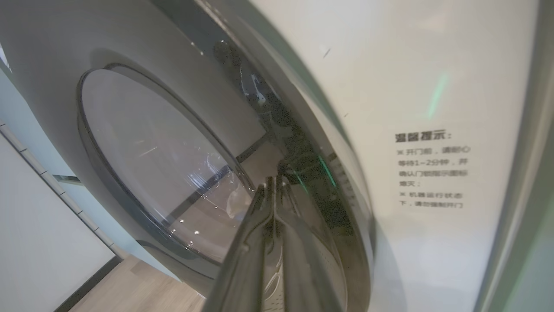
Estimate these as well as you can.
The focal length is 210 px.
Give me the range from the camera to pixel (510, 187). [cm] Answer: 7.7 cm
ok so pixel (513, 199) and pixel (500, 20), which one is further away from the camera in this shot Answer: pixel (513, 199)
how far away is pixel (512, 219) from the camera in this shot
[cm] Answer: 8.3 cm
